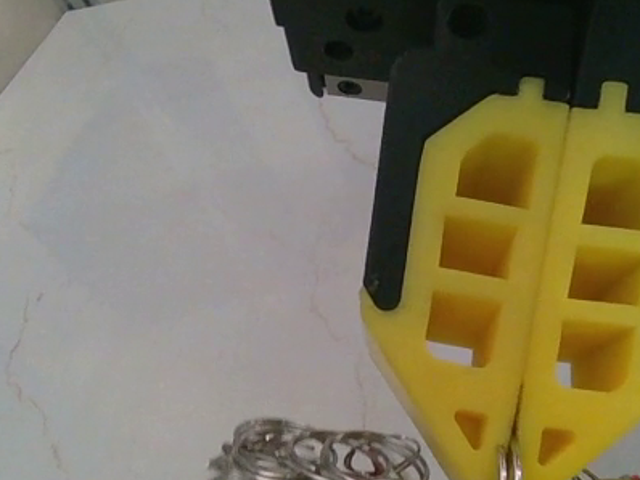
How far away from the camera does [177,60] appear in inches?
23.82

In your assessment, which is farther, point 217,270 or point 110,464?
point 217,270

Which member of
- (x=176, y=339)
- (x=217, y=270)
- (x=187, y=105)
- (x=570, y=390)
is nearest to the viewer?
(x=570, y=390)

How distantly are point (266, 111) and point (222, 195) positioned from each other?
88mm

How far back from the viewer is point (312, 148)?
0.449m

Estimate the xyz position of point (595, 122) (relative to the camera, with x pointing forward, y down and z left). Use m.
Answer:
(0.089, -0.017, -0.039)

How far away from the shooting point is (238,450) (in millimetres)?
304

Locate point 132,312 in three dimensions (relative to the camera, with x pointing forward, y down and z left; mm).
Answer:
(404, 46, 118)

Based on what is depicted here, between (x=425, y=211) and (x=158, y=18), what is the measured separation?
654mm

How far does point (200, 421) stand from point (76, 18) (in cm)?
59.3

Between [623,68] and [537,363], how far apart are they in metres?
0.044

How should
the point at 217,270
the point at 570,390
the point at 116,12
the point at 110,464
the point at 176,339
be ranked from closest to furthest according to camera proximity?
1. the point at 570,390
2. the point at 110,464
3. the point at 176,339
4. the point at 217,270
5. the point at 116,12

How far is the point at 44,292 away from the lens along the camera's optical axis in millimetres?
448

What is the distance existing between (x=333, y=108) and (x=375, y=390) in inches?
9.38

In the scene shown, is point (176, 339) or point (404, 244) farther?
point (176, 339)

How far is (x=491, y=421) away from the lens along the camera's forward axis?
0.301ft

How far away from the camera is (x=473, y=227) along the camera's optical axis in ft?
0.309

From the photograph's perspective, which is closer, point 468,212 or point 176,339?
point 468,212

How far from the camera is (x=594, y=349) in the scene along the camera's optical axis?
0.324ft

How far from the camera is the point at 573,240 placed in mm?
90

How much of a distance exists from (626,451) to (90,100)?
545 millimetres

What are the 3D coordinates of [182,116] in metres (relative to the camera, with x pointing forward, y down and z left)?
(0.538, -0.101, 0.113)

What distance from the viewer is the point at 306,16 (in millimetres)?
117
